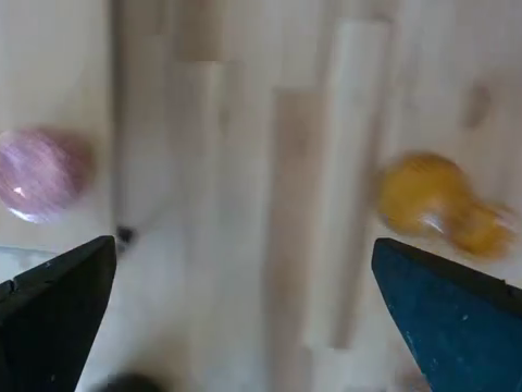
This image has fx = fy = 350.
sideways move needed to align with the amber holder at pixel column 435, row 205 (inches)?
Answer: Just about 5.5 inches to the right.
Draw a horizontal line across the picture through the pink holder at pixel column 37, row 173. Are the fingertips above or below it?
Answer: The fingertips appear below the pink holder at pixel column 37, row 173 in the picture.
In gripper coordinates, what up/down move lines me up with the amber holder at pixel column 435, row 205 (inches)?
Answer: You'd move 1.2 inches down.
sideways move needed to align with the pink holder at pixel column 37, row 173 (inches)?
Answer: Just about 4.9 inches to the left.
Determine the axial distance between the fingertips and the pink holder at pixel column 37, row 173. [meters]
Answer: Roughly 0.121 meters ahead of the tips.
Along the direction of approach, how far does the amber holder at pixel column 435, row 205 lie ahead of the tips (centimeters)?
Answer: Roughly 12.6 centimeters.
